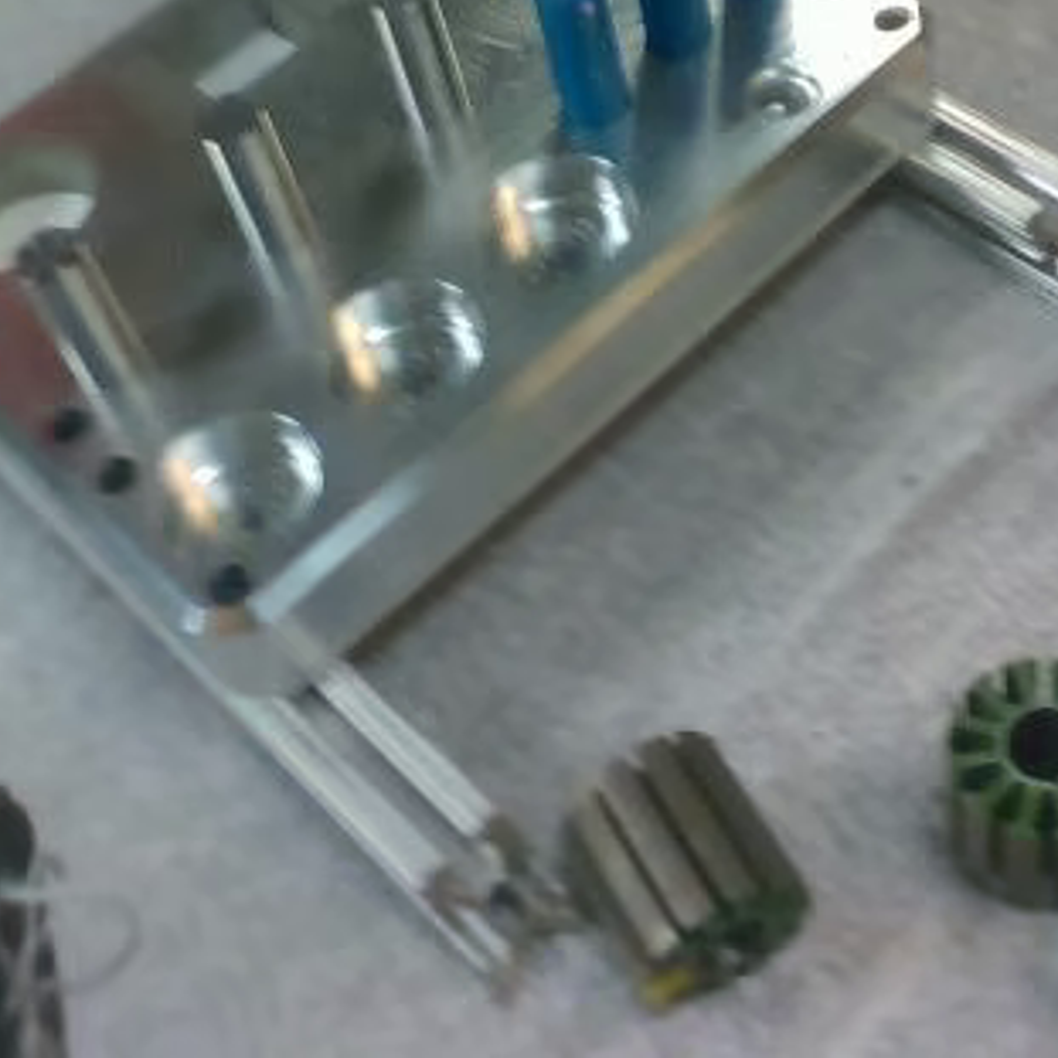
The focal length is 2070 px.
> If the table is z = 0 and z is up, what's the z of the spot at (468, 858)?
1.7 centimeters.
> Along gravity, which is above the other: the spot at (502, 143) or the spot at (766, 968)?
The spot at (502, 143).
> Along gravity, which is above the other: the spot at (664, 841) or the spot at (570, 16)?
The spot at (570, 16).
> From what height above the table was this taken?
43.7 centimeters.
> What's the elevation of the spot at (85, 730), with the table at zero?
0.0 centimeters.
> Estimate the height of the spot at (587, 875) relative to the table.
2.4 centimeters.
